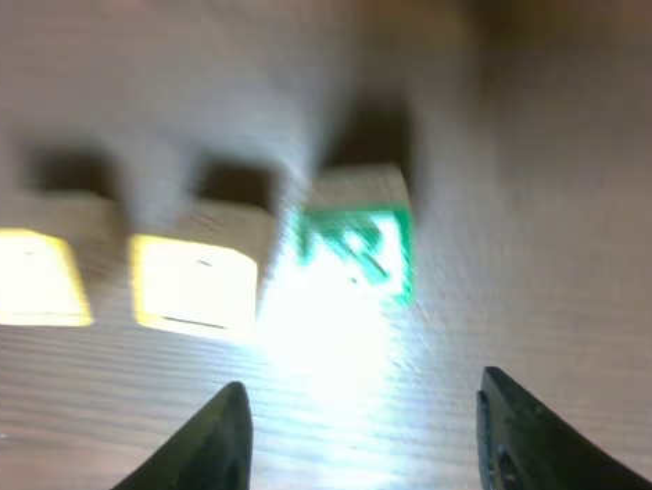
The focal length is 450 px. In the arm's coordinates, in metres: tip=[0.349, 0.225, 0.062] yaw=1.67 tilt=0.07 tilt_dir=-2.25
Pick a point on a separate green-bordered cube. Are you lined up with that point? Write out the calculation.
Separate green-bordered cube: pixel (354, 240)
Going straight down, the gripper lands at: (361, 276)
Gap right in the picture: about -0.001 m
Gap up in the picture: about 0.025 m
Picture right, in the arm's axes = (cos(yaw), sin(yaw)) = (cos(1.67), sin(1.67)) = (-0.099, 0.995)
Picture up, in the arm's axes = (-sin(yaw), cos(yaw)) = (-0.995, -0.099)
Move = gap right * picture right + gap up * picture up = -0.001 * (-0.099, 0.995) + 0.025 * (-0.995, -0.099) = (-0.025, -0.003) m
Goal = tip + move = (0.349, 0.225) + (-0.025, -0.003) = (0.324, 0.222) m
Length of the move = sqrt((-0.025)^2 + (-0.003)^2) = 0.025 m
Lined up (within 0.02 m)? 0.025 >= 0.02, so no
